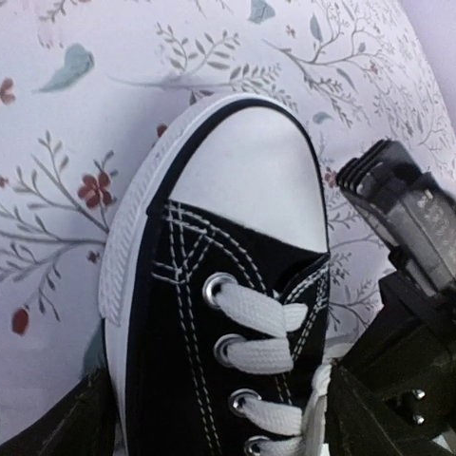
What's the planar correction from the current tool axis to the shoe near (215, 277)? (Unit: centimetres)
0.2 left and 3.4 up

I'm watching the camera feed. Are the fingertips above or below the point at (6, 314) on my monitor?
below

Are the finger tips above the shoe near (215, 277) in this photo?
no

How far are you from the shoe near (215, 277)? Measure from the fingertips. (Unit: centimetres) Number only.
3.7

